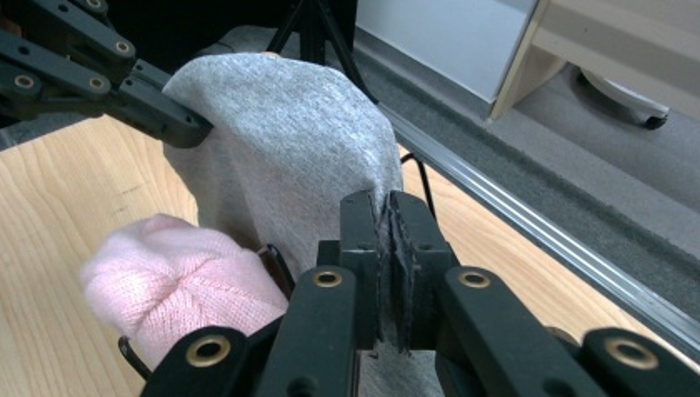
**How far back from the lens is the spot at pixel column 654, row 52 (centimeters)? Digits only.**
95.5

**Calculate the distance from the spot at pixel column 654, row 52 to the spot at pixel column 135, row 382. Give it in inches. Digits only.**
51.1

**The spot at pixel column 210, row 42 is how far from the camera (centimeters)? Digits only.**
148.8

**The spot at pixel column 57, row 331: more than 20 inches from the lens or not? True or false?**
False

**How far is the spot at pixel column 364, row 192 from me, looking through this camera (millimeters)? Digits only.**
106

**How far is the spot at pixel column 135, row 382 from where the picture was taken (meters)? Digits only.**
0.277

